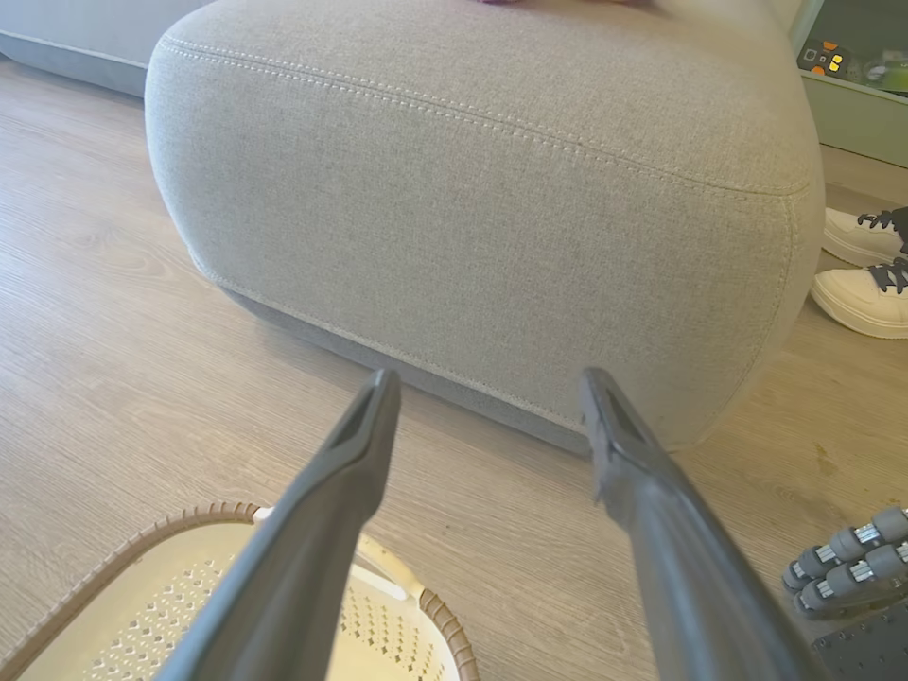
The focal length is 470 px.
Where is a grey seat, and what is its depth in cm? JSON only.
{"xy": [488, 188], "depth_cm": 30.0}
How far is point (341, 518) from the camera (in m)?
0.07
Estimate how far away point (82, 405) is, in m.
0.49
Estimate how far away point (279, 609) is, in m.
0.06
